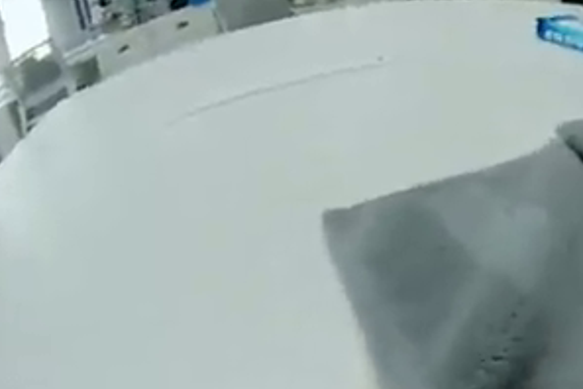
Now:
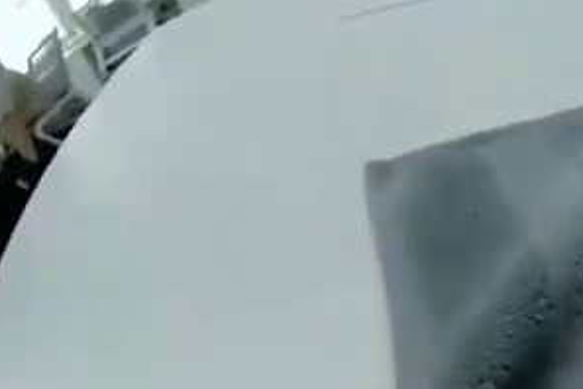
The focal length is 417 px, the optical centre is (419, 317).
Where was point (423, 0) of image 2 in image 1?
[256, 93]
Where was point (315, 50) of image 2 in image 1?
[147, 149]
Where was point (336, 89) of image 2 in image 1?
[141, 194]
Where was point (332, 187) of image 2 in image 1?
[100, 297]
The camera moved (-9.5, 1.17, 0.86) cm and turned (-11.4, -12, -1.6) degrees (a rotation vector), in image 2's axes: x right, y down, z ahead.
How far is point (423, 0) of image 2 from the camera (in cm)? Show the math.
Same point in image 1: (256, 93)
Lens distortion: too large to triangulate
Depth ≈ 34.4 cm
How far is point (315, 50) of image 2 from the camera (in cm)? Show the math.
Same point in image 1: (147, 149)
Lens distortion: too large to triangulate
Depth ≈ 31.9 cm
